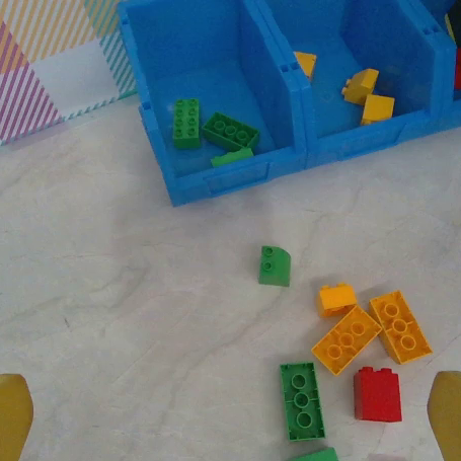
<question>Going by the photo, to move the chunky red block near column 378, row 402 to where the green brick near column 304, row 415 is, would you go right or left?</question>
<answer>left</answer>
<question>Can you tell me if the chunky red block near column 378, row 402 is narrow enough for a gripper that opens to 2 centimetres?</question>
<answer>No</answer>
<question>Quick one: the green brick near column 304, row 415 wider than 6.4 centimetres?</question>
<answer>No</answer>
